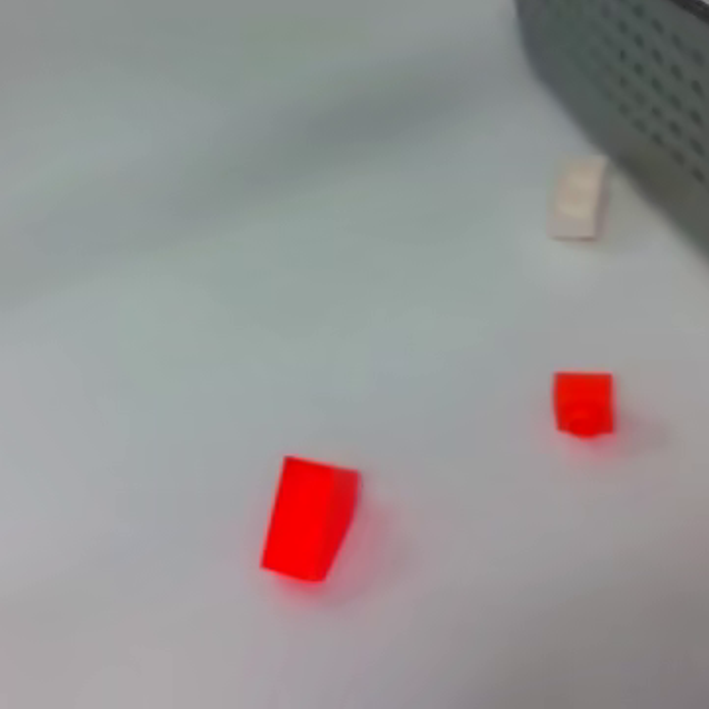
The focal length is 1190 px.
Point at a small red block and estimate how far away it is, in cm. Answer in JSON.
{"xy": [582, 393], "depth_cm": 33.4}
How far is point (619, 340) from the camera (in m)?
0.362
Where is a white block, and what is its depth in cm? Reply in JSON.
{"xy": [578, 207], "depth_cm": 39.5}
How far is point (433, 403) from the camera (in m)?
0.363
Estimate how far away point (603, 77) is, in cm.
38.9
